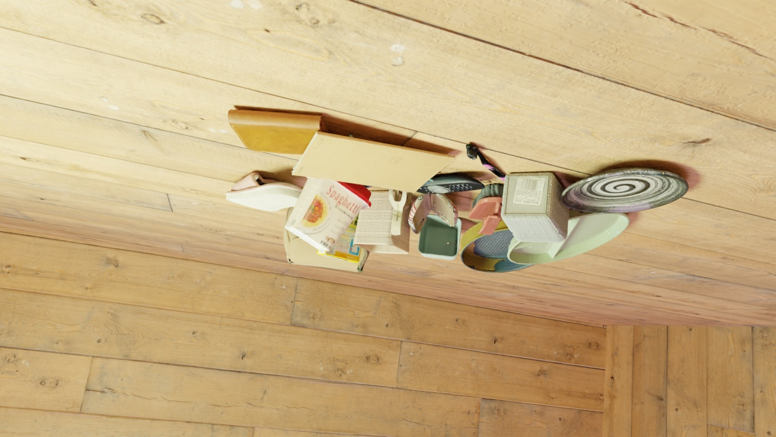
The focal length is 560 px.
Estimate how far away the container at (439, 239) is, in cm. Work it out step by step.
Opposite edges: (437, 215), (432, 258)
Physical span parallel to the image plane ~ 9.8 cm
Span in the image = sqrt((437 - 432)**2 + (258 - 215)**2) = 43 px
Distance from the camera = focal length * physical span / span in the image = 560 * 9.8 / 43 = 127.6 cm
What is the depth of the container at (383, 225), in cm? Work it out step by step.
Opposite edges: (382, 189), (382, 253)
Physical span parallel to the image plane ~ 12.7 cm
Span in the image = 253 - 189 = 64 px
Distance from the camera = focal length * physical span / span in the image = 560 * 12.7 / 64 = 111.1 cm
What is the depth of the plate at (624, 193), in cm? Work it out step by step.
Opposite edges: (563, 191), (687, 190)
Physical span parallel to the image plane ~ 18.8 cm
Span in the image = sqrt((687 - 563)**2 + (191 - 190)**2) = 124 px
Distance from the camera = focal length * physical span / span in the image = 560 * 18.8 / 124 = 84.9 cm
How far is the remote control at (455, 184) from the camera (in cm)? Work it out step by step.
Opposite edges: (417, 192), (484, 184)
Physical span parallel to the image plane ~ 11.4 cm
Span in the image = sqrt((484 - 417)**2 + (192 - 184)**2) = 67 px
Distance from the camera = focal length * physical span / span in the image = 560 * 11.4 / 67 = 95.3 cm
